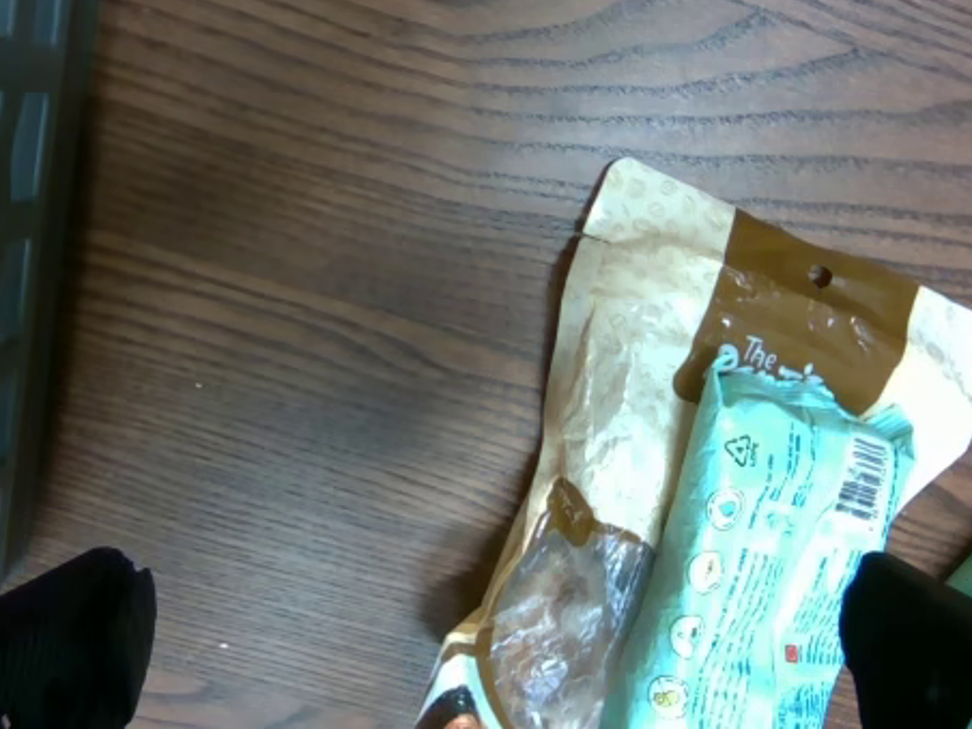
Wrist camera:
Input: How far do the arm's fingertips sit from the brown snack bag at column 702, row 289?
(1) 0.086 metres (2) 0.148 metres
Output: 2
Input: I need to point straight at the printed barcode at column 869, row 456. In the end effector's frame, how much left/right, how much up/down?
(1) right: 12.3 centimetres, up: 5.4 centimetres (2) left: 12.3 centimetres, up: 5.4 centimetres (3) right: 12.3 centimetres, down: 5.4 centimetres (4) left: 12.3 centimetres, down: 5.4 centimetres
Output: 3
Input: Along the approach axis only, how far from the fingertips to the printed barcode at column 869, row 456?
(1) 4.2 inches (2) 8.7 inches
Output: 1
